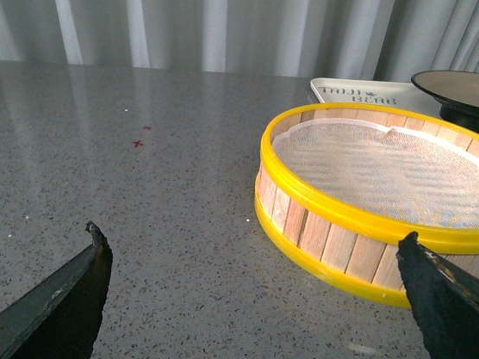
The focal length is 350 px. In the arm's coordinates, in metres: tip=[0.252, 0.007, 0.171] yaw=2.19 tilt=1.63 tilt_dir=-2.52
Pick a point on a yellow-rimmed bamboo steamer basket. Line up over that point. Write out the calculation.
Yellow-rimmed bamboo steamer basket: pixel (376, 182)
Going straight down, the gripper lands: below the image
Gap right in the image: about 0.138 m
Gap up in the image: about 0.201 m
Image right, in the arm's axes = (cos(yaw), sin(yaw)) = (cos(2.19), sin(2.19)) = (-0.580, 0.814)
Image up, in the arm's axes = (-sin(yaw), cos(yaw)) = (-0.814, -0.580)
Move = gap right * image right + gap up * image up = 0.138 * (-0.580, 0.814) + 0.201 * (-0.814, -0.580) = (-0.244, -0.004) m
Target = tip + move = (0.252, 0.007) + (-0.244, -0.004) = (0.008, 0.003) m
Length of the move = sqrt((-0.244)^2 + (-0.004)^2) = 0.244 m
Lined up already (within 0.02 m)? 0.244 >= 0.02, so no
